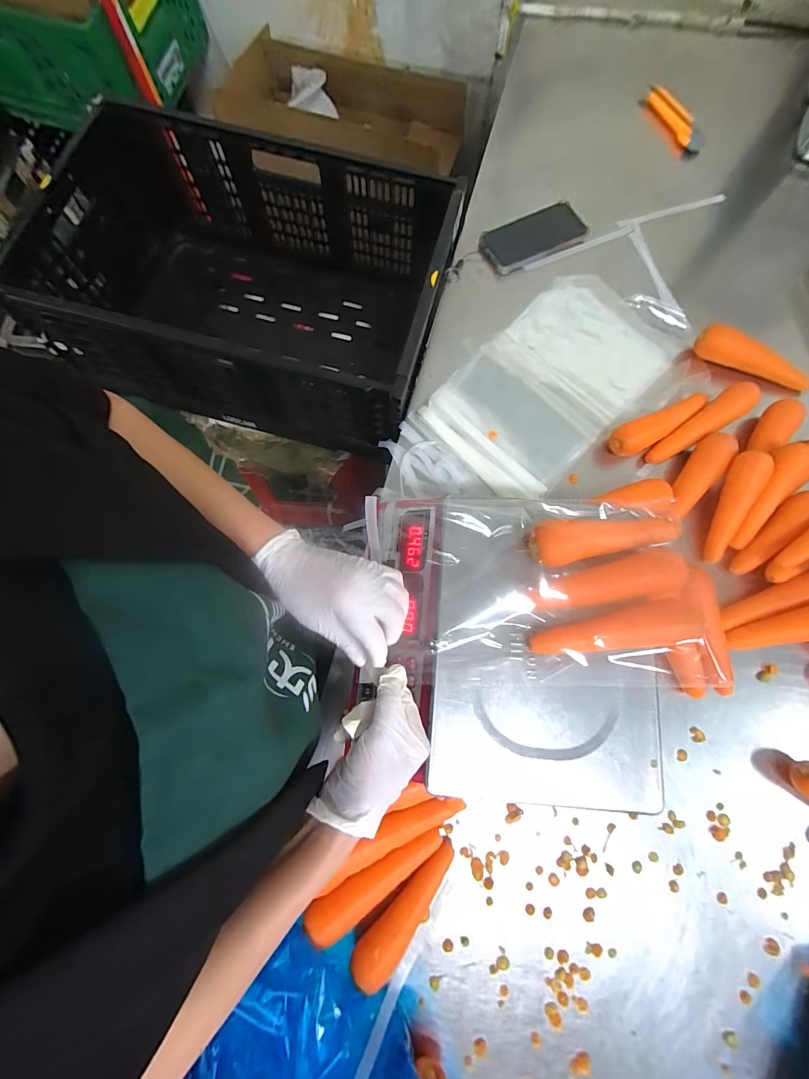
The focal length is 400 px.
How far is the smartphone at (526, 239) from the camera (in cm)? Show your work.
Opposite edges: (484, 259), (580, 217)
True span parallel to the image plane ≈ 16.3 cm
Span in the image = sqrt((580 - 484)^2 + (259 - 217)^2) = 105 px
Distance = focal length * true span / span in the image = 400 * 16.3 / 105 = 62.1 cm
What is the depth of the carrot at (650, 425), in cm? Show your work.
Opposite edges: (605, 447), (706, 402)
True span parallel to the image plane ≈ 15.2 cm
Span in the image = sqrt((706 - 605)^2 + (447 - 402)^2) = 111 px
Distance = focal length * true span / span in the image = 400 * 15.2 / 111 = 54.8 cm
